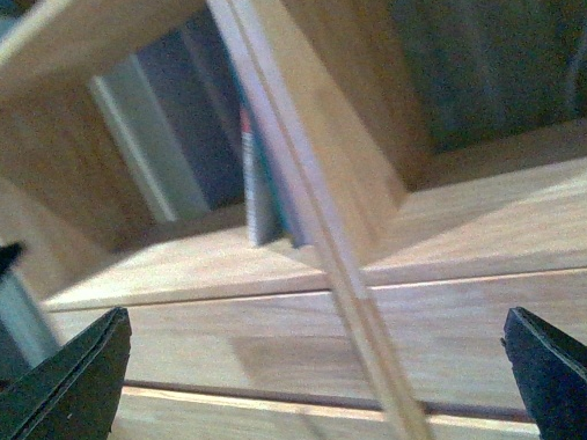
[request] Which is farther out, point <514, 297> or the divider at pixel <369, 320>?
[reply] The more distant is the divider at pixel <369, 320>.
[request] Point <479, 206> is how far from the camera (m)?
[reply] The camera is 0.426 metres from point <479, 206>.
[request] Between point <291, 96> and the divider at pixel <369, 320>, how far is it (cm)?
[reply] Around 20.8 centimetres.
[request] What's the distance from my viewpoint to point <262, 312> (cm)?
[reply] 48.6 centimetres, roughly.
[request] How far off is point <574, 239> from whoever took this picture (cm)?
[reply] Depth: 31.8 centimetres.
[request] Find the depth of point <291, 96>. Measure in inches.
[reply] Its depth is about 14.4 inches.
